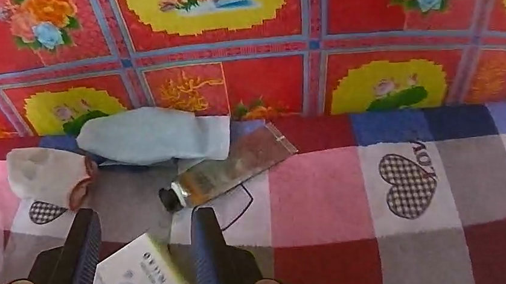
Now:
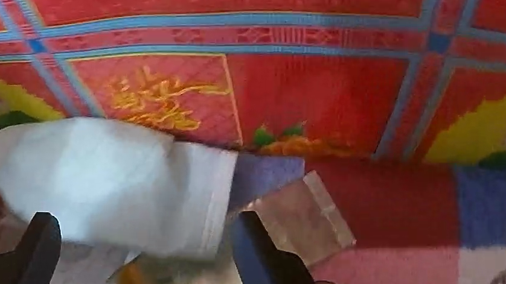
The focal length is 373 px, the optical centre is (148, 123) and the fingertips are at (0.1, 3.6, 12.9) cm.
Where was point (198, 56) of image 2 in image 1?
[209, 64]
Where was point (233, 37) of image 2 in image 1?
[225, 53]
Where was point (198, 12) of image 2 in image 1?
[210, 42]
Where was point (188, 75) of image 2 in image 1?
[204, 75]
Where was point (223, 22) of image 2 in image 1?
[221, 46]
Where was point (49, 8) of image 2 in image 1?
[140, 43]
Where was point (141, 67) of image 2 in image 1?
[181, 72]
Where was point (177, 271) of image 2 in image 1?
[209, 173]
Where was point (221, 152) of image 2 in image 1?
[221, 116]
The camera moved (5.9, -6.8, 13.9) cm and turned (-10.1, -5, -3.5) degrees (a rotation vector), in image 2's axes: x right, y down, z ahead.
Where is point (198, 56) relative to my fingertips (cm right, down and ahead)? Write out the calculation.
Match in image 1: (209, 64)
Lens distortion: small
With the camera's turn undone = (209, 64) rotated by (10.1, 5, 3.5) degrees = (252, -3)
Disparity in y = -3 - 56 = -59 px
Pixels from centre = -3 - 123 = -126 px
Depth = (focal length * move down - pixels from centre * move ahead) / disparity = (373 * (-6.8) - (-126) * 13.9) / (-59) = (-2536.4 - (-1751.4)) / (-59) = -785 / (-59) = 13.3 cm
Right of the camera = (x - centre x) * depth / focal length = (198 - 148) * 13.3 / 373 = 1.8 cm
Down from the camera = (y - centre y) * depth / focal length = (56 - 123) * 13.3 / 373 = -2.4 cm
Offset = (right, down, depth) - fingertips = (1.8, -2.4, 13.3) - (0.1, 3.6, 12.9) = (1.7, -6.0, 0.4) cm
Would the fingertips close on that exact spot? no
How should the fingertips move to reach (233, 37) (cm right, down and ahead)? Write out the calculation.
Match in image 1: (225, 53)
Lens distortion: small
With the camera's turn undone = (225, 53) rotated by (10.1, 5, 3.5) degrees = (271, -14)
Disparity in y = -14 - 37 = -51 px
Pixels from centre = -14 - 123 = -137 px
Depth = (focal length * move down - pixels from centre * move ahead) / disparity = (373 * (-6.8) - (-137) * 13.9) / (-51) = (-2536.4 - (-1904.3)) / (-51) = -632.1 / (-51) = 12.4 cm
Right of the camera: about 3.0 cm
Down from the camera: about -3.0 cm
Offset = (right, down, depth) - fingertips = (3.0, -3.0, 12.4) - (0.1, 3.6, 12.9) = (2.9, -6.6, -0.5) cm
Would the fingertips close on that exact spot? no
